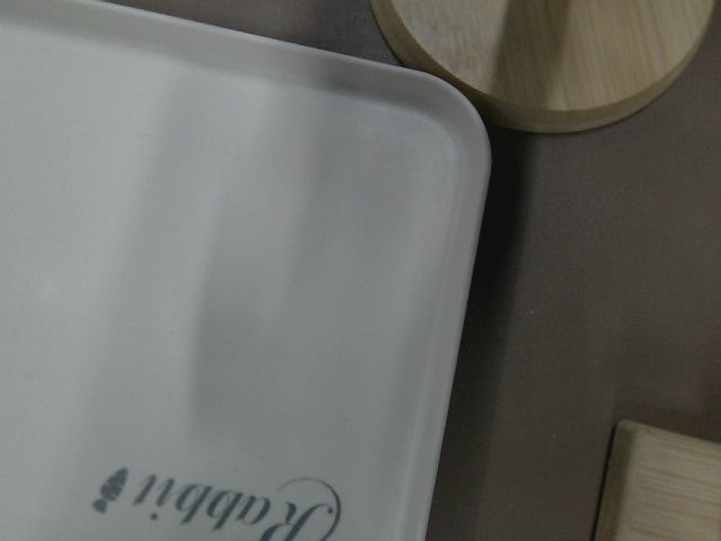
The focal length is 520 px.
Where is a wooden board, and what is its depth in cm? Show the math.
Position in the image: (559, 64)
Endpoints: (409, 65), (685, 65)
Span in pixels = 685 - 409 = 276 px
Physical span ≈ 11.1 cm
Depth = focal length · physical span / span in pixels = 520 · 11.1 / 276 = 20.9 cm
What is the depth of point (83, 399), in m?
0.191
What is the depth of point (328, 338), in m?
0.197
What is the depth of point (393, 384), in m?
0.196
